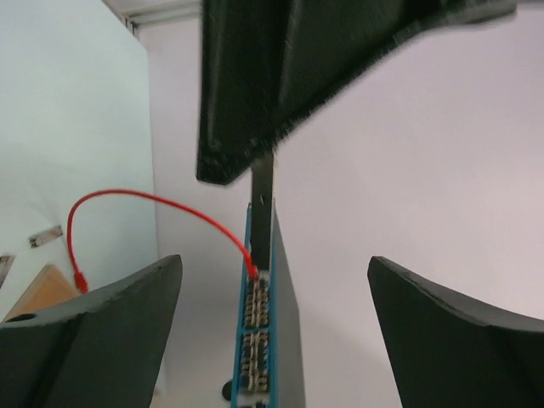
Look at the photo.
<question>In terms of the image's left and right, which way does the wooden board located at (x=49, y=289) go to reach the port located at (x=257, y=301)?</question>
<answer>right</answer>
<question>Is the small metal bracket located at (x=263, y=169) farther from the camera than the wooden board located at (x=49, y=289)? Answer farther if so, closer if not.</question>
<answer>closer</answer>
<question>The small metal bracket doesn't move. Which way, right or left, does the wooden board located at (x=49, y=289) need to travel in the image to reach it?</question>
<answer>right</answer>
